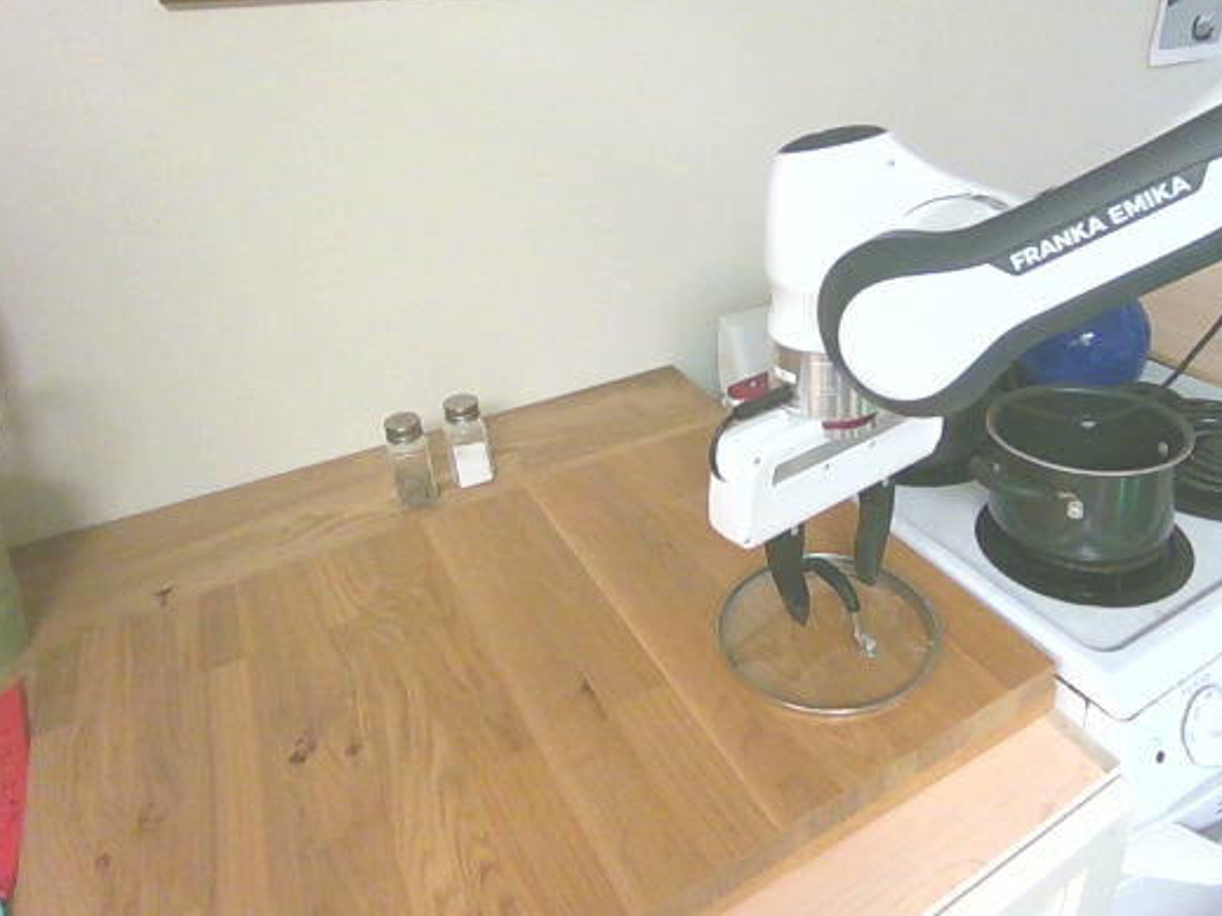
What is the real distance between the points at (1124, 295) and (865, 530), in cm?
34.2
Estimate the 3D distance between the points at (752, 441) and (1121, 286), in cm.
24.9
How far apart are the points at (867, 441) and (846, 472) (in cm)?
2.6
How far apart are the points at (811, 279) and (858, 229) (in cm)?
4.1
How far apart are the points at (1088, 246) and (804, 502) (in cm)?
27.9
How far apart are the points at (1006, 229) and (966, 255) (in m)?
0.02
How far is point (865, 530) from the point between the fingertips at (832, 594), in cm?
5.4
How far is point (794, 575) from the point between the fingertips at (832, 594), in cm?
6.8
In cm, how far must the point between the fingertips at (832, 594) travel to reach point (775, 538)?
10.3
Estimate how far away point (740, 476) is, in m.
0.59
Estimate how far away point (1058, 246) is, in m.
0.43
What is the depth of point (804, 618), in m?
0.68
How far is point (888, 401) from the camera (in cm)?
48.4
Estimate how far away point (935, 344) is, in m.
0.46
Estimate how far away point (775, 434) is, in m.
0.60
